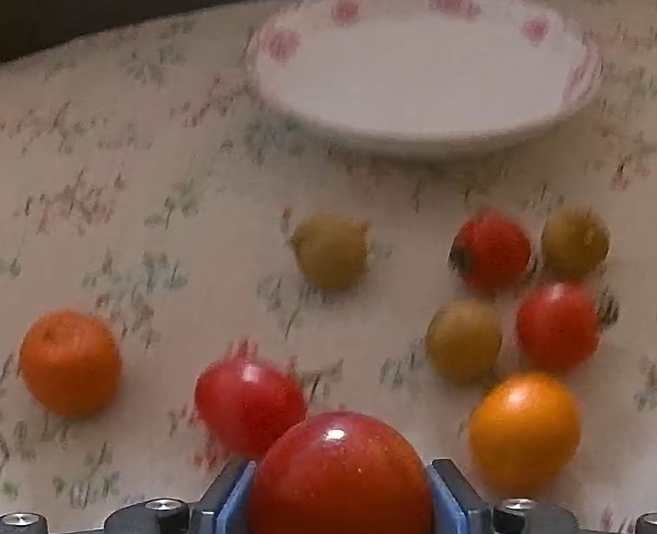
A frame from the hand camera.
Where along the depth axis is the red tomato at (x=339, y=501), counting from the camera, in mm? 120 mm
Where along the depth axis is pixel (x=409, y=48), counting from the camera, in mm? 368 mm
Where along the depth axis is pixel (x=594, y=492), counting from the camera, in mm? 183 mm
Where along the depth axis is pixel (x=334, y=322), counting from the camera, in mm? 239 mm
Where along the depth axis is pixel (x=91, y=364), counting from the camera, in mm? 204 mm
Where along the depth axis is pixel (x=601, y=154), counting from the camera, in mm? 301 mm
